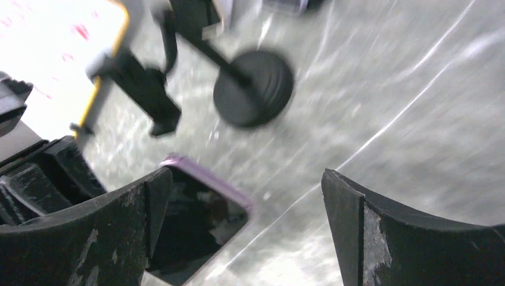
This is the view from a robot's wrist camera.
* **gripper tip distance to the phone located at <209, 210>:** 40 millimetres
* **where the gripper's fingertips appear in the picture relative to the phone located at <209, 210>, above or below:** above
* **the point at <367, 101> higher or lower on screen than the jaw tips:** higher
